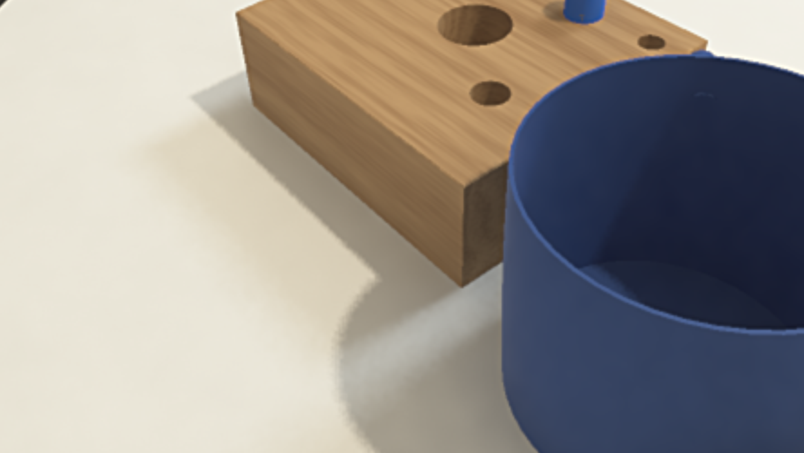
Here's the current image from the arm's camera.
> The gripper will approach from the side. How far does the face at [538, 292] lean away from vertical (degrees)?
0 degrees
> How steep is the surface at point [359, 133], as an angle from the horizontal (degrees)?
90 degrees
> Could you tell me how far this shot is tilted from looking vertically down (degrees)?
44 degrees
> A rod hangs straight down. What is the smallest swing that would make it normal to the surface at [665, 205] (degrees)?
88 degrees
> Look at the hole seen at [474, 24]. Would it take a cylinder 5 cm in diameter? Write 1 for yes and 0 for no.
0
